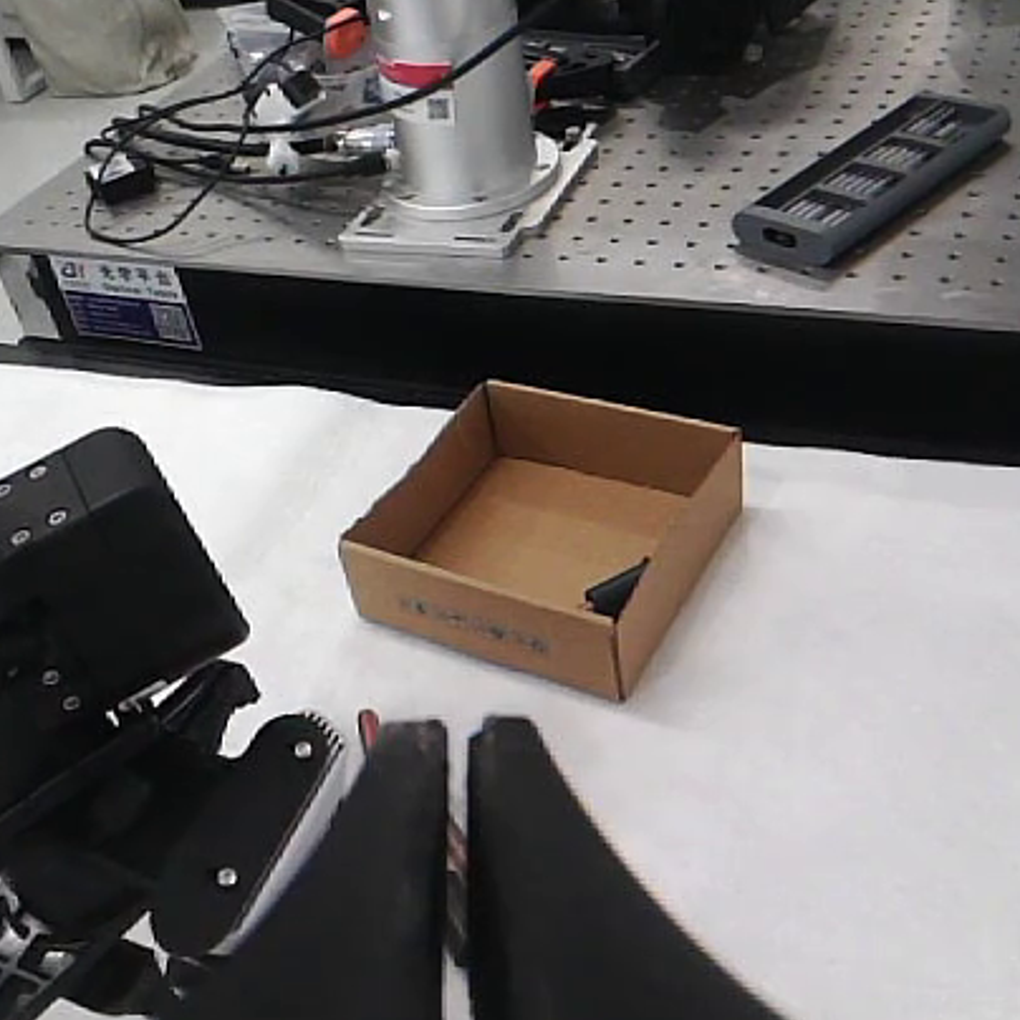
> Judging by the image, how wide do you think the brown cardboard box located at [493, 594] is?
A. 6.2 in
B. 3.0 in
A. 6.2 in
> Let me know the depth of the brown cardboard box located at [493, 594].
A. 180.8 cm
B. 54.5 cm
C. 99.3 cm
B. 54.5 cm
